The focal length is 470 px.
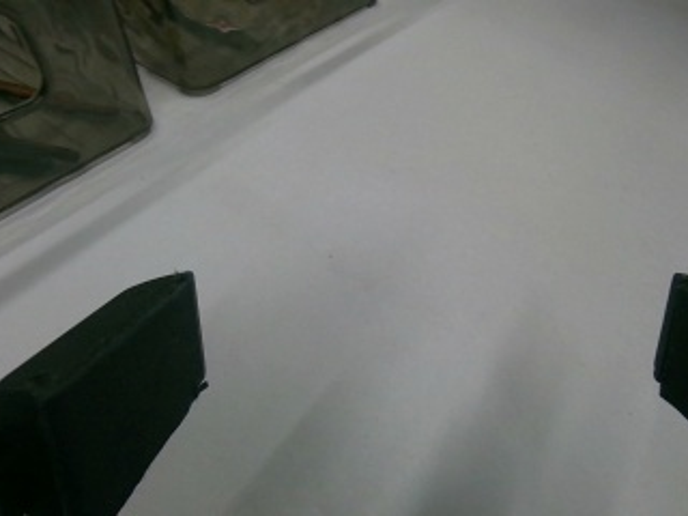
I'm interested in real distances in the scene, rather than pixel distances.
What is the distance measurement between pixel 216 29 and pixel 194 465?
0.172 metres

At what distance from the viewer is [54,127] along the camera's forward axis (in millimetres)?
168

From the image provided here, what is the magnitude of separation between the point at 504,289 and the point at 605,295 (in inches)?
1.44

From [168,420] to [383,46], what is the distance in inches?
9.20

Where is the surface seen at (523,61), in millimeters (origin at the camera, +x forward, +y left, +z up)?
(257, -102, 112)

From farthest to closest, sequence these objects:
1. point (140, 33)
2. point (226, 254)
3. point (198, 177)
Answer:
point (140, 33) > point (198, 177) > point (226, 254)

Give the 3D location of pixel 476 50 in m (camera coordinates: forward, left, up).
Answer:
(0.260, -0.076, 0.119)

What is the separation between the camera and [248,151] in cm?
19.6

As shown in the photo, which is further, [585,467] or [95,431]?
[585,467]

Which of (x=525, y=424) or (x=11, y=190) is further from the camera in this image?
(x=11, y=190)

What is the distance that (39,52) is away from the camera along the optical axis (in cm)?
15.2

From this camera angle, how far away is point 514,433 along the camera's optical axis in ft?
0.409

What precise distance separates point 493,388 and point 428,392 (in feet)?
0.064

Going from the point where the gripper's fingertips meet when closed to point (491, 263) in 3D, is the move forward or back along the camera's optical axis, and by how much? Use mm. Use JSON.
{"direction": "forward", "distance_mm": 51}

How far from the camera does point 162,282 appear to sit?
87mm

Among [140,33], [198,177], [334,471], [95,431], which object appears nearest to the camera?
[95,431]

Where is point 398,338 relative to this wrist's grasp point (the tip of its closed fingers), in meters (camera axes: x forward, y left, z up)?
(0.031, 0.003, -0.017)

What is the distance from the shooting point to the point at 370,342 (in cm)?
14.2

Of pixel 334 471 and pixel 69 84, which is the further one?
pixel 69 84

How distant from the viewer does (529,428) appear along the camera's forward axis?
0.126 metres

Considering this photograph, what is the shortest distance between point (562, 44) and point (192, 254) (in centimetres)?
25.0

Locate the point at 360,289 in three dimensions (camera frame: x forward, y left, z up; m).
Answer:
(0.154, -0.006, -0.010)

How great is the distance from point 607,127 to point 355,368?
7.09 inches

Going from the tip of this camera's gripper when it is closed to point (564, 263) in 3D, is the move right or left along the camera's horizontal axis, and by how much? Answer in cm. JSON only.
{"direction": "right", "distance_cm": 6.1}

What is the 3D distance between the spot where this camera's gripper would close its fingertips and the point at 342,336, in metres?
0.040

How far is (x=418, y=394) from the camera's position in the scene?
13.2cm

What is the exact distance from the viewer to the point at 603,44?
277mm
